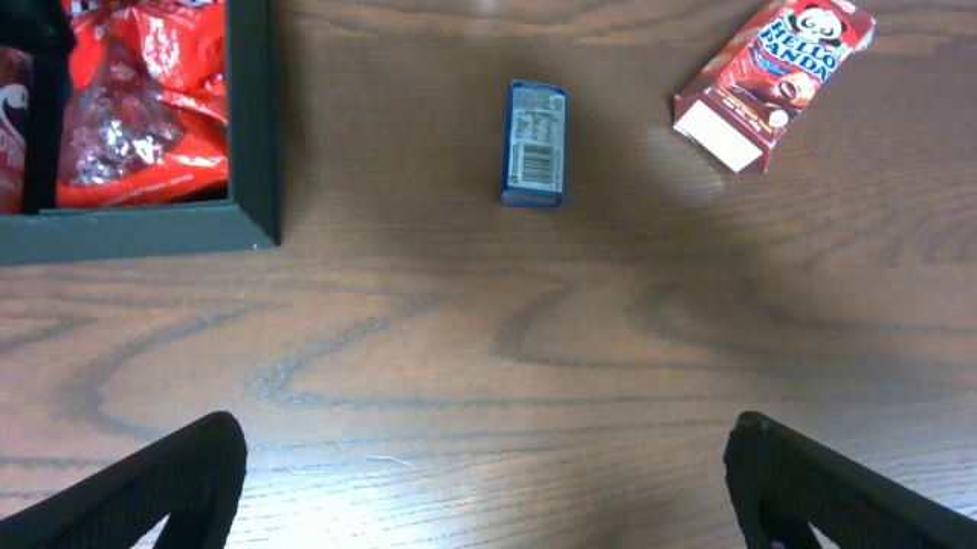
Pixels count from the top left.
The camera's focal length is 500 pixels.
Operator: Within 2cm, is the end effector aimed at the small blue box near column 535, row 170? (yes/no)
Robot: no
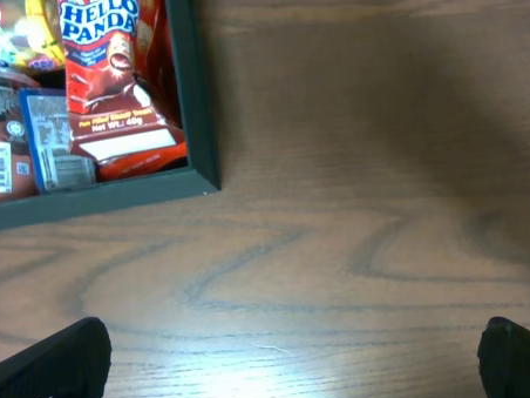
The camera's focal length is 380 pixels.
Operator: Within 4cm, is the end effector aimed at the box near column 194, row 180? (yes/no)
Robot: no
